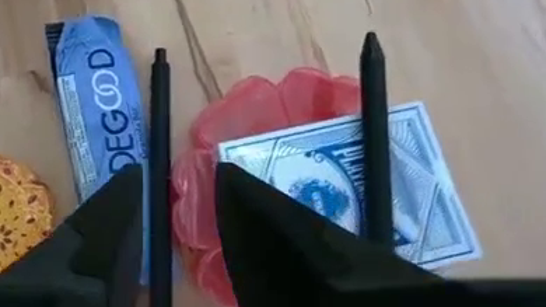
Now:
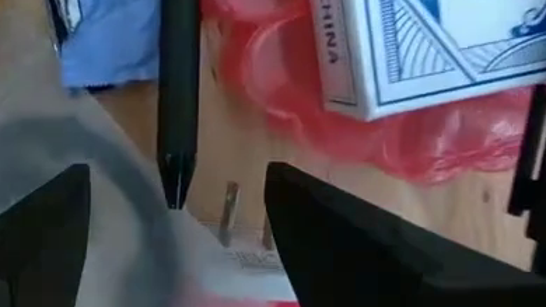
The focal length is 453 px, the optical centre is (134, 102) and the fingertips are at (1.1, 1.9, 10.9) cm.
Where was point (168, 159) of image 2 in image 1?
out of view
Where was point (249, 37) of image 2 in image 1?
[203, 255]
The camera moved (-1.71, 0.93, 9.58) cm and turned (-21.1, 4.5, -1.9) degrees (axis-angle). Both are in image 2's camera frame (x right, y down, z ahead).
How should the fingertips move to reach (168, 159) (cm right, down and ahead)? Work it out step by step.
In image 1: out of view, so can't triangulate
Depth by eye ≈ 11.5 cm
Right of the camera = (x - centre x) · depth / focal length = (168 - 134) · 11.5 / 453 = 0.9 cm
Down from the camera = (y - centre y) · depth / focal length = (159 - 102) · 11.5 / 453 = 1.4 cm
From the fingertips = (right, down, depth) - fingertips = (0.9, 1.4, 11.5) - (1.1, 1.9, 10.9) = (-0.2, -0.5, 0.6) cm
Between the fingers? maybe
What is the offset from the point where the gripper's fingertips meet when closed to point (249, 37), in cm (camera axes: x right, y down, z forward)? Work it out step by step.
In image 1: (203, 255)
Lens distortion: small
With the camera's turn undone = (203, 255) rotated by (21.1, -4.5, 1.9) degrees = (162, 84)
Parallax in x = 162 - 249 = -87 px
Pixels from centre = 162 - 134 = 28 px
Depth = (focal length · move right - pixels from centre · move ahead) / parallax = (453 · (-1.71) - 28 · 9.58) / (-87) = (-774.63 - 268.24) / (-87) = -1042.87 / (-87) = 12.0 cm
Right of the camera = (x - centre x) · depth / focal length = (249 - 134) · 12.0 / 453 = 3.0 cm
Down from the camera = (y - centre y) · depth / focal length = (37 - 102) · 12.0 / 453 = -1.7 cm
From the fingertips = (right, down, depth) - fingertips = (3.0, -1.7, 12.0) - (1.1, 1.9, 10.9) = (1.9, -3.6, 1.1) cm
Between the fingers? no
